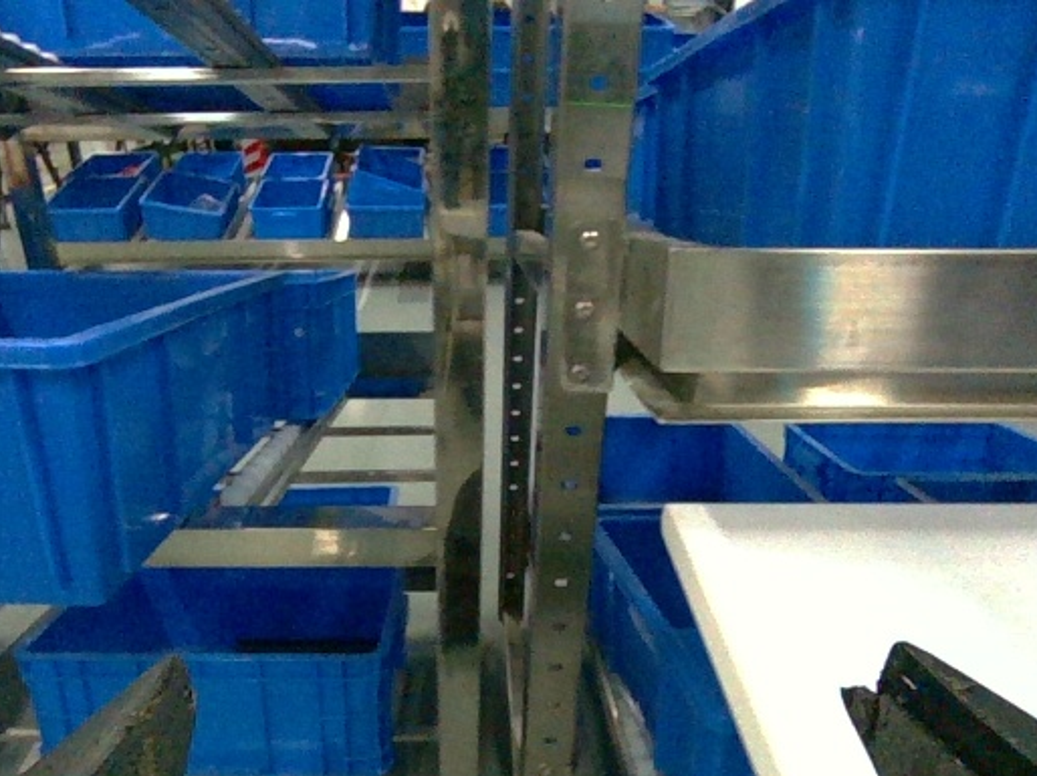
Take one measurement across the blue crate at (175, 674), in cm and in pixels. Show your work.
Physical size ≈ 41.6 cm
Edges: (23, 674), (394, 674)
Apparent size = 394 - 23 = 371 px
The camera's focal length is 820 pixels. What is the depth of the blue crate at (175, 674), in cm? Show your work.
Depth = focal length × physical size / apparent size = 820 × 41.6 / 371 = 91.9 cm
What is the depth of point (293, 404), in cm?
97.1
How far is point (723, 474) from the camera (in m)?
1.550
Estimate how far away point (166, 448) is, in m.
0.604
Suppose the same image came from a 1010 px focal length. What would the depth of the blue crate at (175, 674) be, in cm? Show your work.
Depth = focal length × physical size / apparent size = 1010 × 41.6 / 371 = 113.3 cm
